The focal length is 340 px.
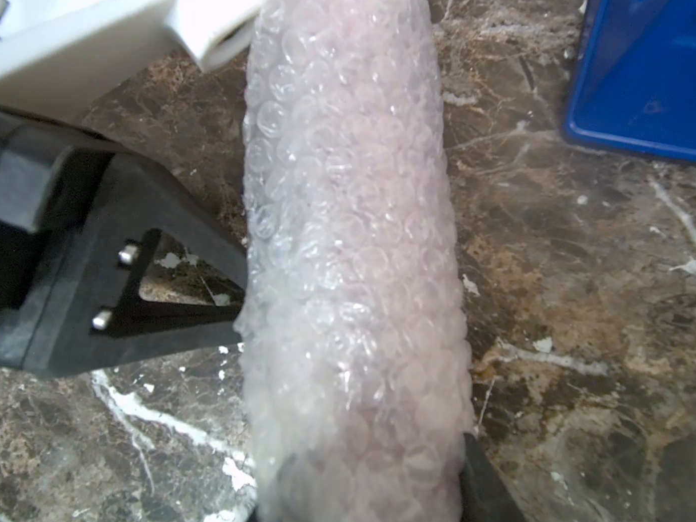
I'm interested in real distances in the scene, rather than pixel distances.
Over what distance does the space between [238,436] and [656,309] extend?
0.596 feet

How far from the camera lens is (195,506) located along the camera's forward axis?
0.525 feet

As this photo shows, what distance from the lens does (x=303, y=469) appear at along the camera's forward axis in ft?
0.226

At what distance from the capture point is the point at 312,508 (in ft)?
0.216

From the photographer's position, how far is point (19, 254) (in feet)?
0.325

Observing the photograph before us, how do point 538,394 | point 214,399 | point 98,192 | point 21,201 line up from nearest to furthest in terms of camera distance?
point 21,201
point 98,192
point 538,394
point 214,399

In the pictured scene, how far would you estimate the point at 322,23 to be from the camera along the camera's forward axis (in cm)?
9.3

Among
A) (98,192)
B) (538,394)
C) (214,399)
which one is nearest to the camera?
(98,192)

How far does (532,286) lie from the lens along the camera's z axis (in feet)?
0.430

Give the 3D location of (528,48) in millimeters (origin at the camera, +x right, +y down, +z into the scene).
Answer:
(82, -90, 145)

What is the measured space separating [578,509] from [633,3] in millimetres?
163

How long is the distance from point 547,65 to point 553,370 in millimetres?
123

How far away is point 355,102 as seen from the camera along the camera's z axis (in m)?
0.090

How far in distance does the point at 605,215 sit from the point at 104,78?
0.602ft

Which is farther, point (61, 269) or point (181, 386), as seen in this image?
point (181, 386)

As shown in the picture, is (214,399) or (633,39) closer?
(633,39)

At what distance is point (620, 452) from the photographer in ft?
0.377

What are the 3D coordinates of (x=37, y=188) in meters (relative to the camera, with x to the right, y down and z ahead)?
(-0.066, -0.015, 0.081)

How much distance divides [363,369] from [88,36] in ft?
0.353

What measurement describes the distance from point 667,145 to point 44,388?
0.303 meters

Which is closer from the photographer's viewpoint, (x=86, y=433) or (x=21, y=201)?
(x=21, y=201)

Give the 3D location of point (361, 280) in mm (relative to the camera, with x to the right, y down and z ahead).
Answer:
(4, 4, 80)

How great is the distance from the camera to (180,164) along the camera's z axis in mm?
188
